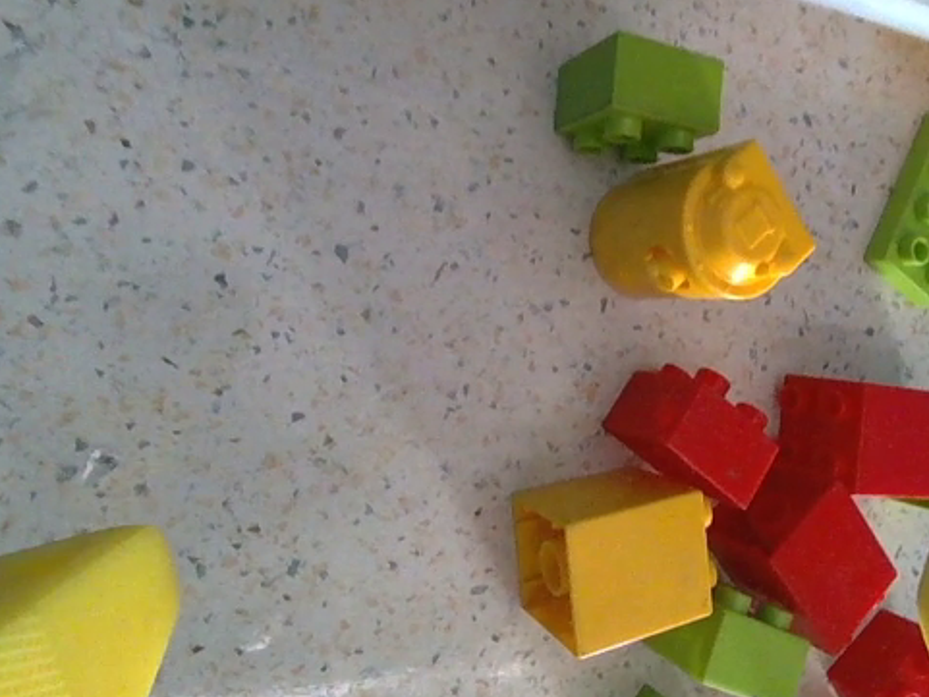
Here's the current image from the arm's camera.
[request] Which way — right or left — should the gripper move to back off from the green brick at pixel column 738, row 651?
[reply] left
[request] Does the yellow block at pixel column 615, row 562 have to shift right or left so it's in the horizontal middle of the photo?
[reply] left
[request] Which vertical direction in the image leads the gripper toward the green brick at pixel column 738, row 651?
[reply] down
